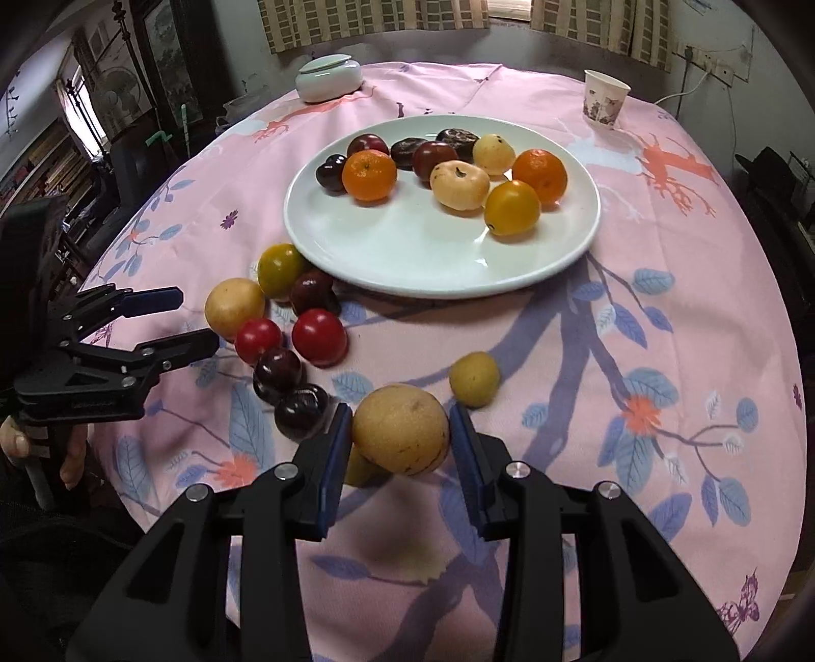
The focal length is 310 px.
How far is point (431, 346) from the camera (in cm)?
18.1
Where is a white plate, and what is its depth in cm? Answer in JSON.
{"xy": [406, 247], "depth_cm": 21.6}
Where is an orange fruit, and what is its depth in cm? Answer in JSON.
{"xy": [369, 173], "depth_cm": 22.2}
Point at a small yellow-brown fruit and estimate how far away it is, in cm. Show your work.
Pixel: (473, 376)
Edges: (465, 356), (486, 404)
Size in pixels = √((486 - 465)² + (404 - 356)²) = 52 px
True size ≈ 2.7 cm
Depth = focal length · true size / size in pixels = 310 · 2.7 / 52 = 16.1 cm
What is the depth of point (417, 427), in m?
0.10
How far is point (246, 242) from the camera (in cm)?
25.9
